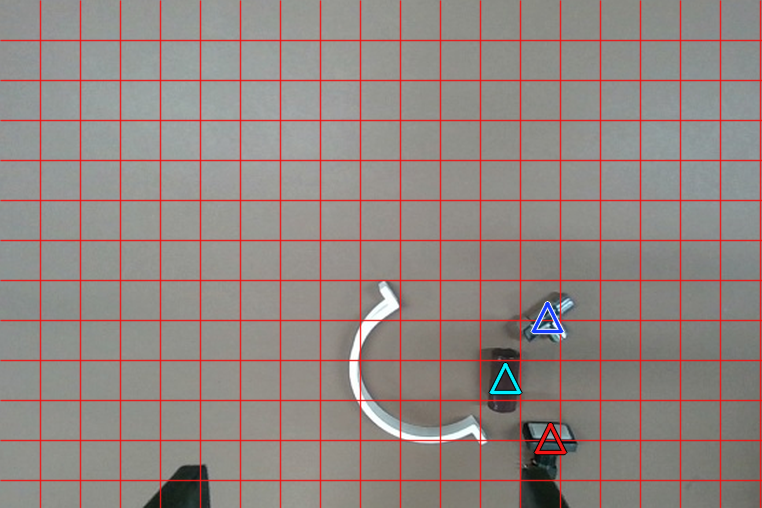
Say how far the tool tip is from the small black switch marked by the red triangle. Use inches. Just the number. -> 16.8
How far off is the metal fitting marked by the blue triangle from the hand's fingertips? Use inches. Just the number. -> 15.7
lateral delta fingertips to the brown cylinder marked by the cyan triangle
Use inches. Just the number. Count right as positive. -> 4.7
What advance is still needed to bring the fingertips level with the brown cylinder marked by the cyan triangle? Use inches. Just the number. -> 14.6
